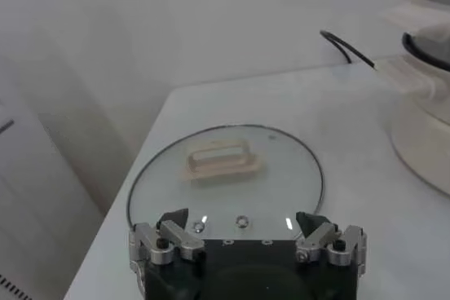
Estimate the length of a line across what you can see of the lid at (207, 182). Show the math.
Actual span ≈ 28.1 cm
Edge pixels: (135, 182), (323, 182)
Apparent span = 323 − 135 = 188 px
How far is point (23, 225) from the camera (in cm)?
56.1
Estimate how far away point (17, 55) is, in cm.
64.9
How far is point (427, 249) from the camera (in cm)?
27.3
